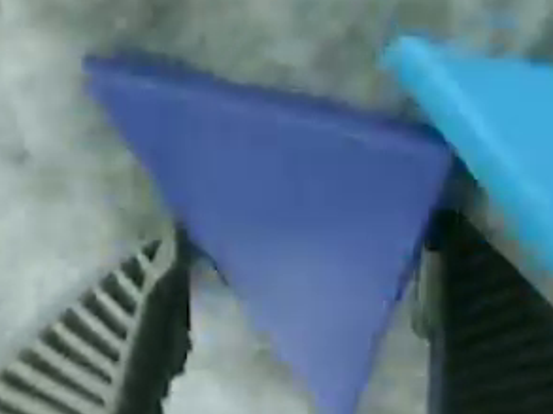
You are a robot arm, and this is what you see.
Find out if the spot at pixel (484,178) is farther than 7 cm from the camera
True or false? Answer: true
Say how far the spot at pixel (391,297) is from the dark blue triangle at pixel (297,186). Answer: 2.1 cm
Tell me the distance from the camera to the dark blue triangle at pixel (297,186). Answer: 10.2 cm
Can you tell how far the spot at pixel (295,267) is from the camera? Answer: 10.9 cm
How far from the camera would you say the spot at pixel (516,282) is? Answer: 10.8 cm
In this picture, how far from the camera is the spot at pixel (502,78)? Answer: 9.5 cm
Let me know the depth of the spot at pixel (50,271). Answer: 11.2 cm
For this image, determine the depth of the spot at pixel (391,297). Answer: 11.1 cm
